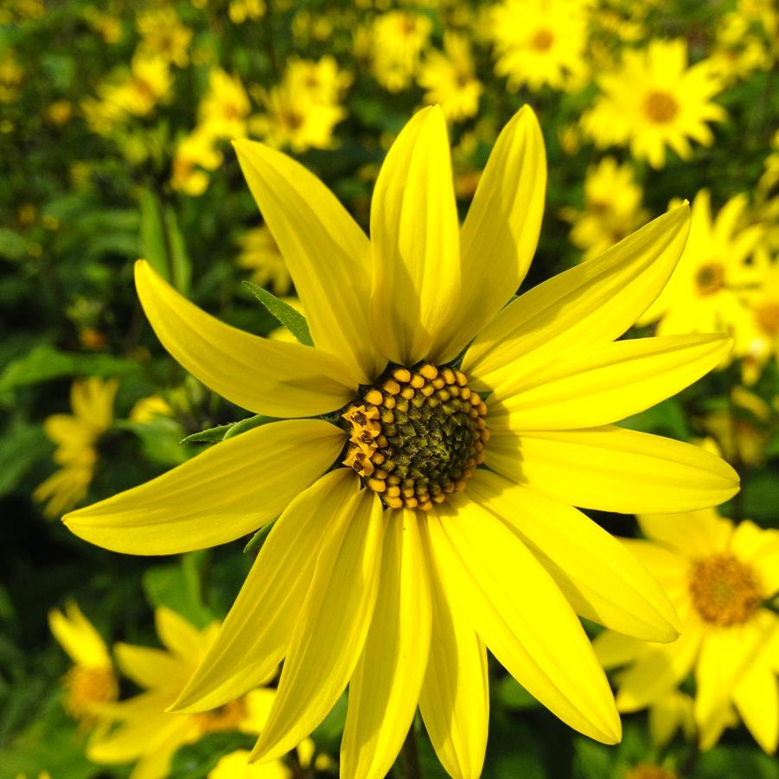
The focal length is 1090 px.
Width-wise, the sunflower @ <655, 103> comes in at 7.8 cm.
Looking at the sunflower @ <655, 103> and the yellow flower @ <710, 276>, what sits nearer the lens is the yellow flower.
